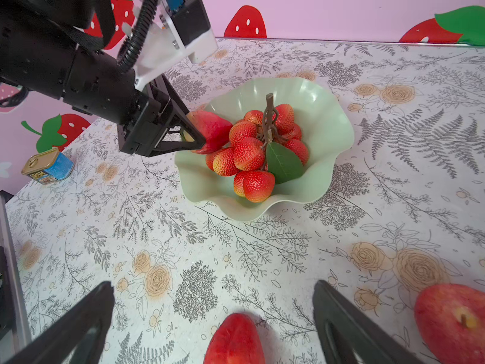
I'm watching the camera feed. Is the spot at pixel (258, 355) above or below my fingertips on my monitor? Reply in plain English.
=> The spot at pixel (258, 355) appears below the fingertips in the camera image.
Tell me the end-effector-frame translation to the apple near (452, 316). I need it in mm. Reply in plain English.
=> 173 mm right, 62 mm down and 25 mm forward in the gripper frame.
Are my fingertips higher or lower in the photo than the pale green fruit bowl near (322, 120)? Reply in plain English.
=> The fingertips are lower in the photo.
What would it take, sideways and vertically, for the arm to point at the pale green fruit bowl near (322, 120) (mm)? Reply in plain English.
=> 147 mm right and 29 mm up, then it's aligned.
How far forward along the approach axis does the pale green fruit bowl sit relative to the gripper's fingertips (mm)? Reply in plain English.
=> 206 mm in the pointing direction.
